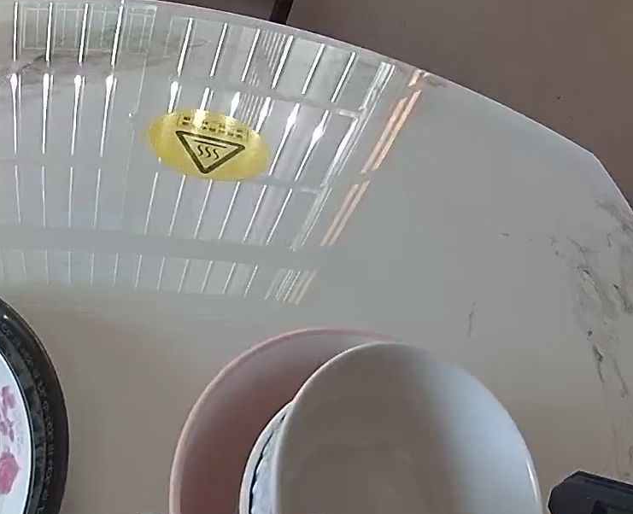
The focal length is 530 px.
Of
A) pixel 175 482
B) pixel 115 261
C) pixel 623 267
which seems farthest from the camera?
pixel 623 267

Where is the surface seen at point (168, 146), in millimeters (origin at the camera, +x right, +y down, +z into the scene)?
(-111, -90, 393)

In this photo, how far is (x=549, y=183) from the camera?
0.652 m

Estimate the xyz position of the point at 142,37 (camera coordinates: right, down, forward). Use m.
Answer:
(-0.174, -0.251, 0.518)

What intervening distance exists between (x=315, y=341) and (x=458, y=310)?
0.702 feet

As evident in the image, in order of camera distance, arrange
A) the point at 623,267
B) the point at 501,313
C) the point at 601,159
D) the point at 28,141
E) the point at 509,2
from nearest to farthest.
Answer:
the point at 28,141, the point at 501,313, the point at 623,267, the point at 509,2, the point at 601,159

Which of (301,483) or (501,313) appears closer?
(301,483)

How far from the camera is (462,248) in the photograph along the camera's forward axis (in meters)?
0.449

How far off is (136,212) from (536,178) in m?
0.516

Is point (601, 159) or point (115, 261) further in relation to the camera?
point (601, 159)

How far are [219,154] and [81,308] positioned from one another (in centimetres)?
18.4

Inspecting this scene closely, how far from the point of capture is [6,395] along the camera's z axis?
18.4cm

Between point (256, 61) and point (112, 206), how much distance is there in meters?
0.302

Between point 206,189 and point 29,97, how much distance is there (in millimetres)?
184

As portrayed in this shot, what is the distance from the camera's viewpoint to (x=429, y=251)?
1.392ft

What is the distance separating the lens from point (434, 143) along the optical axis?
0.571 m

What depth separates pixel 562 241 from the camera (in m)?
0.556

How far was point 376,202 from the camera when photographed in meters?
0.440

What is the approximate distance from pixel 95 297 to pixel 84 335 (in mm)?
27

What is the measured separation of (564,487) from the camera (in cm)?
17.7

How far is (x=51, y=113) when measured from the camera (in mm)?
378

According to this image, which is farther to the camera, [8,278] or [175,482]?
[8,278]

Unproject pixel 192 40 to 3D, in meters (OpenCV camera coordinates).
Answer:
(-0.125, -0.250, 0.545)
